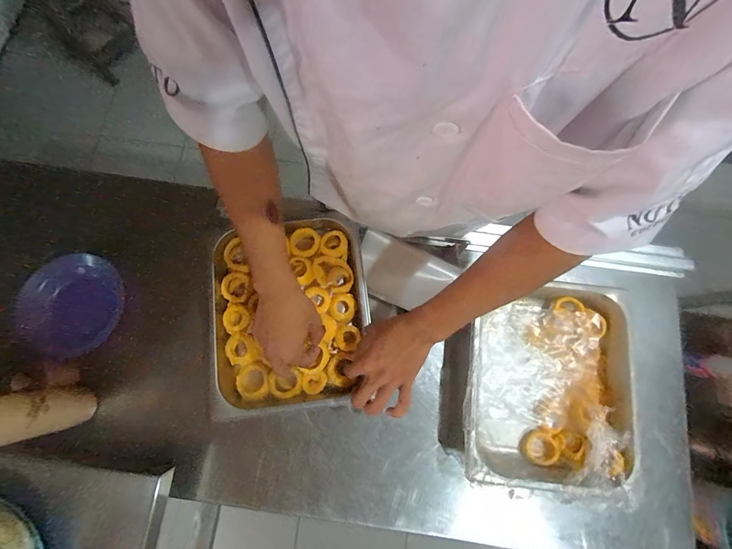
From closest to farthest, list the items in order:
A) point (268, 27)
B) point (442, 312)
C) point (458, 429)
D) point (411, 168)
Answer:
point (268, 27)
point (411, 168)
point (442, 312)
point (458, 429)

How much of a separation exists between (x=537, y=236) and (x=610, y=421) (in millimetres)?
380

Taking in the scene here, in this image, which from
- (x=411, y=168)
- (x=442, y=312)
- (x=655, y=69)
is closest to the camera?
(x=655, y=69)

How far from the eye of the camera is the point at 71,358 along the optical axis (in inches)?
21.20

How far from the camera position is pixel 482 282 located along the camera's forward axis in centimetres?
38.9

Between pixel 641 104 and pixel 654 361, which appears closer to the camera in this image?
pixel 641 104

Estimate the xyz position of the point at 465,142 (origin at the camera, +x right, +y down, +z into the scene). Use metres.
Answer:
(0.081, -0.107, 0.270)

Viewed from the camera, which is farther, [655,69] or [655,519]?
[655,519]

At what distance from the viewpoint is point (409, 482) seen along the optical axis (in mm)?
554

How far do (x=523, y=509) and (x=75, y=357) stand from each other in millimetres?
775

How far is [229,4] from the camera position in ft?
0.719

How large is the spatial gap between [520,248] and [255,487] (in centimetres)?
56.2

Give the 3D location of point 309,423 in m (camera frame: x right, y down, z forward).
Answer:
(-0.095, 0.252, 0.566)

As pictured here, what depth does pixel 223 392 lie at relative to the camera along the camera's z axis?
0.523 meters

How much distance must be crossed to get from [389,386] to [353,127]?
339mm

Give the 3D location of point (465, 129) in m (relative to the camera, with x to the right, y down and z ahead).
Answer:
(0.077, -0.111, 0.255)

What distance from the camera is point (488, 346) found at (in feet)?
1.991

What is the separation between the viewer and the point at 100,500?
46.6 cm

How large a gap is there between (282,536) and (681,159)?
1.574 metres

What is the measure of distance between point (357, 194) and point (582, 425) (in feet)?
1.696

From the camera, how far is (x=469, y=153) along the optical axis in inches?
11.03

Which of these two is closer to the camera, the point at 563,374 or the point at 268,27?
the point at 268,27

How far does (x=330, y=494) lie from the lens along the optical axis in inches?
21.24
